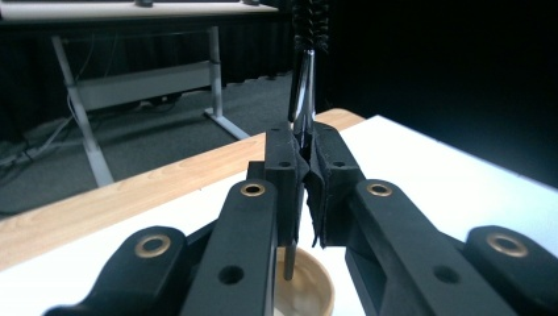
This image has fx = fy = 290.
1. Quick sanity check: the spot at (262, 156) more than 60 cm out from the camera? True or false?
false
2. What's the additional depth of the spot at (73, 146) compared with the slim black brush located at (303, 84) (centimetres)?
151.4
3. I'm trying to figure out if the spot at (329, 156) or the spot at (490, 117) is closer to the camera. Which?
spot at (329, 156)
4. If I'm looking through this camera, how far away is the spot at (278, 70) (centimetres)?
267.9
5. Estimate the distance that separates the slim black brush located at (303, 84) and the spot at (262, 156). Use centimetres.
36.4
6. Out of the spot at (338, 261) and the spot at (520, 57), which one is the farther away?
spot at (520, 57)
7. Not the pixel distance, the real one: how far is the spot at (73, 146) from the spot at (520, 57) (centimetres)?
200.2
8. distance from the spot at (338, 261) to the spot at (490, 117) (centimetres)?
72.7
